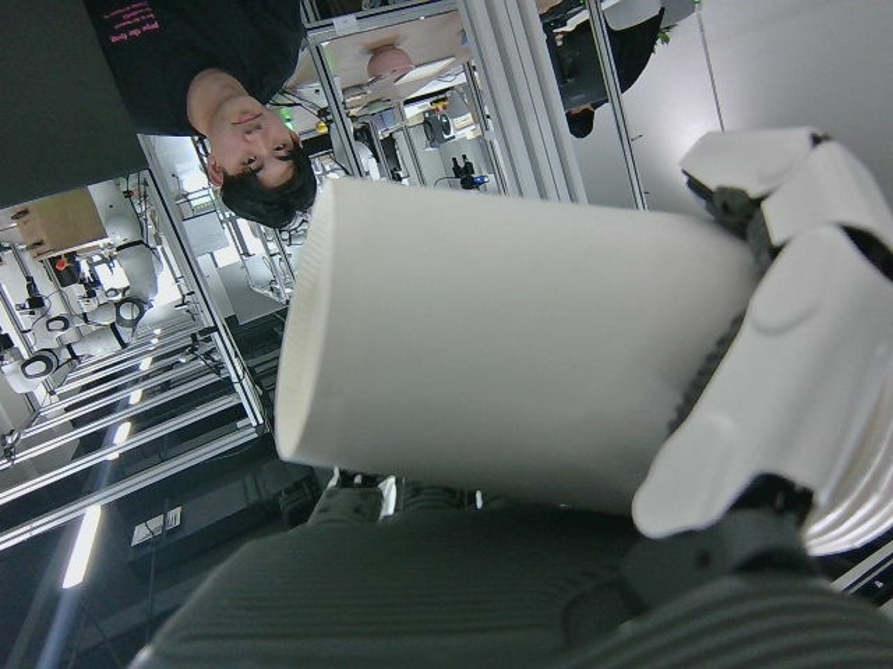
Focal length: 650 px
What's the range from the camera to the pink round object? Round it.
99 inches
